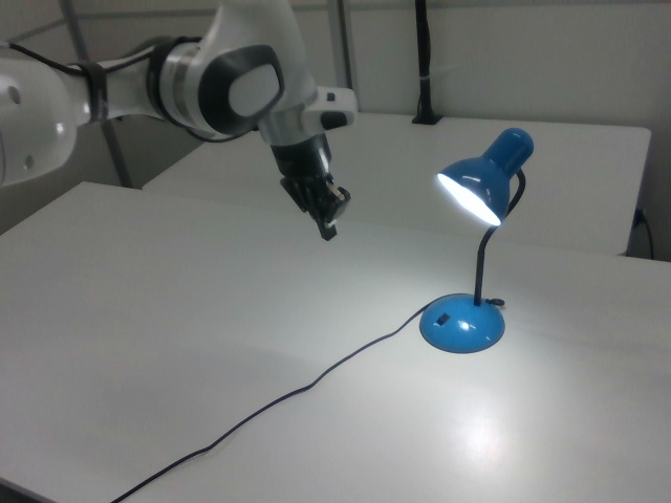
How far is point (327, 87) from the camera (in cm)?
82.0
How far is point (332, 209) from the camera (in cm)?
85.7
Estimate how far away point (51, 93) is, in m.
0.551
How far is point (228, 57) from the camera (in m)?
0.682
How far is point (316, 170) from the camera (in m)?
0.832
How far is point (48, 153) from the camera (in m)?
0.557
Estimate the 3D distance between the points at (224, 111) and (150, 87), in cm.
11.0
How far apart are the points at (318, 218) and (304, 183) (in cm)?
5.8
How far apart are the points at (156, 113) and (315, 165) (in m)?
0.206
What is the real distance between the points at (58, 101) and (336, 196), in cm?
38.4
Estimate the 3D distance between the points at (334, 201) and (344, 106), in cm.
12.8
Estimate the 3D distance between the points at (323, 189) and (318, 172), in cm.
2.5
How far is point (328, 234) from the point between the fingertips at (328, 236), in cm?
1.8
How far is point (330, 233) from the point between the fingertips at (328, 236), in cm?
2.0
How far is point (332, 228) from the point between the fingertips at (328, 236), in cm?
2.2
